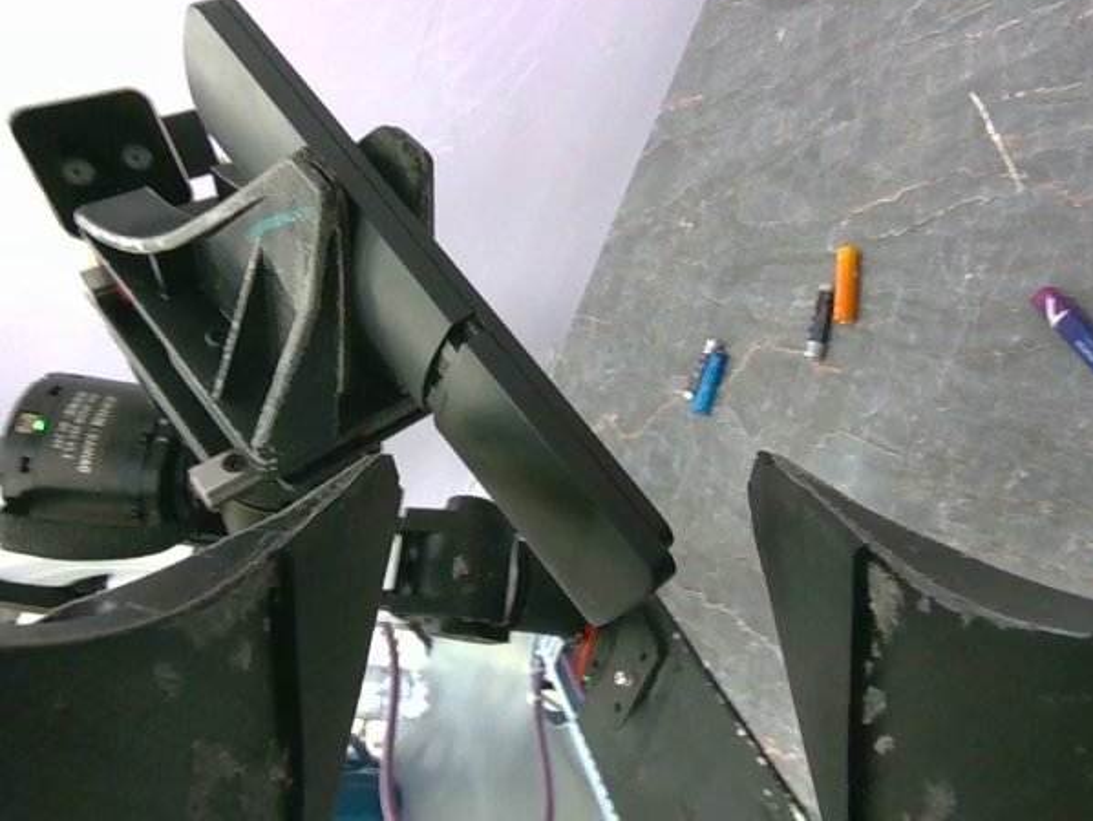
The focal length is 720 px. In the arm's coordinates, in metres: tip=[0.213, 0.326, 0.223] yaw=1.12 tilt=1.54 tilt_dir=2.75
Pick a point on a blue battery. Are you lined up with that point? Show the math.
Blue battery: at (1062, 313)
Where the gripper would land if lowered vertically: (570, 470)
Offset right in the picture ≈ 0.033 m
Offset up in the picture ≈ 0.106 m
Picture right, in the arm's axes = (cos(yaw), sin(yaw)) = (cos(1.12), sin(1.12)) = (0.436, 0.900)
Picture up, in the arm's axes = (-sin(yaw), cos(yaw)) = (-0.900, 0.436)
Move = offset right × picture right + offset up × picture up = 0.033 × (0.436, 0.900) + 0.106 × (-0.900, 0.436) = (-0.081, 0.076) m
Target = tip + move = (0.213, 0.326) + (-0.081, 0.076) = (0.132, 0.402) m
Distance to move = √((-0.081)² + 0.076²) = 0.111 m
Lined up (within 0.02 m)? 0.111 ≥ 0.02, so no
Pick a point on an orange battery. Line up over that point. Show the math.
Orange battery: at (847, 255)
Where the gripper would land if lowered vertically: (570, 470)
Offset right in the picture ≈ -0.045 m (as if seen from straight overhead; perspective puts the point's pixel right of the landing spot)
Offset up in the picture ≈ 0.206 m
Picture right, in the arm's axes = (cos(yaw), sin(yaw)) = (cos(1.12), sin(1.12)) = (0.436, 0.900)
Picture up, in the arm's axes = (-sin(yaw), cos(yaw)) = (-0.900, 0.436)
Move = offset right × picture right + offset up × picture up = -0.045 × (0.436, 0.900) + 0.206 × (-0.900, 0.436) = (-0.205, 0.049) m
Target = tip + move = (0.213, 0.326) + (-0.205, 0.049) = (0.008, 0.375) m
Distance to move = √((-0.205)² + 0.049²) = 0.211 m
Already lined up (within 0.02 m)? 0.211 ≥ 0.02, so no
